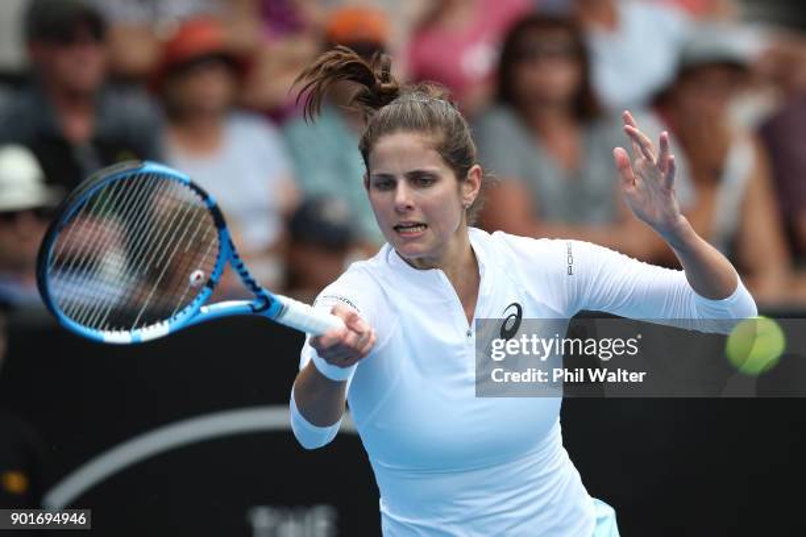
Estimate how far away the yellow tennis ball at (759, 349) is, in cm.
1043.0
